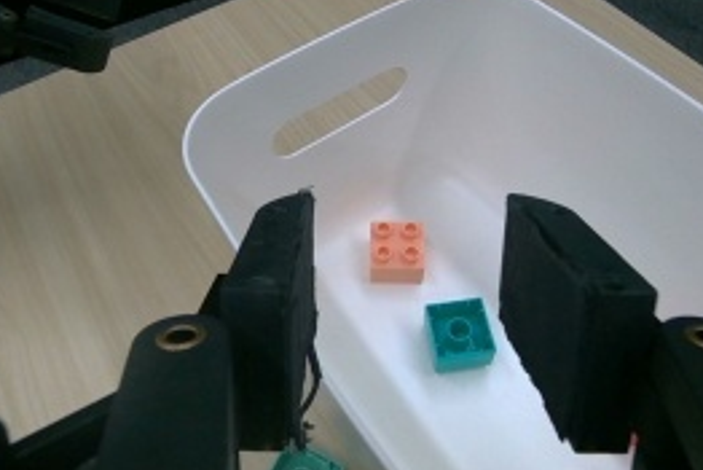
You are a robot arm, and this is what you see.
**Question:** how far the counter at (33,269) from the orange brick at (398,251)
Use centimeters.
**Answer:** Around 22.9 centimeters.

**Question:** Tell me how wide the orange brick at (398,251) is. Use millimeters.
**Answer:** Somewhere near 31 millimeters.

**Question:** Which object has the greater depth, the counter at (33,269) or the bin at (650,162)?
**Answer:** The counter is the farther one.

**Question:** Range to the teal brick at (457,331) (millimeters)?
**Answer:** The depth is 316 millimeters.

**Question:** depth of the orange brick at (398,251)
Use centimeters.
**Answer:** Somewhere near 34.5 centimeters.

